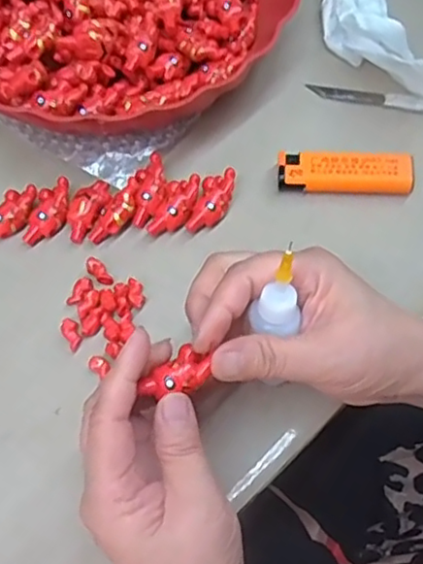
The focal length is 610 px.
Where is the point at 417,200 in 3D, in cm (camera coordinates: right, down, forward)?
(12.6, -4.8, 37.2)

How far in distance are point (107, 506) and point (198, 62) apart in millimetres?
279

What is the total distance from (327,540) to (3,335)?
0.306 m

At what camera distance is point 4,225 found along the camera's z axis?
367mm

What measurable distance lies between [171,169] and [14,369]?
0.495 ft

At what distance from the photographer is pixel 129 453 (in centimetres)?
25.0

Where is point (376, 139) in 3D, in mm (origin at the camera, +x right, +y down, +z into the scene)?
(107, -90, 399)

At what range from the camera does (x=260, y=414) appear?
0.330 meters

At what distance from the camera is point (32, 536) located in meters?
0.304

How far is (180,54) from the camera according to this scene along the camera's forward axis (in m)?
0.400

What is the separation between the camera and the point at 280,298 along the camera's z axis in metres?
0.272

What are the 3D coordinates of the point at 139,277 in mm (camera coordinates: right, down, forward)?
(-42, -1, 365)

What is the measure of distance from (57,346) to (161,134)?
0.142m

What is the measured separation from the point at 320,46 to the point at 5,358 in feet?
0.943

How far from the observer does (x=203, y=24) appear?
40.7 centimetres

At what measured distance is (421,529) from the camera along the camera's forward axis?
33.0 cm

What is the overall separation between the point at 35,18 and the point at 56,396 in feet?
0.780

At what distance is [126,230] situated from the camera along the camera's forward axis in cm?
36.5
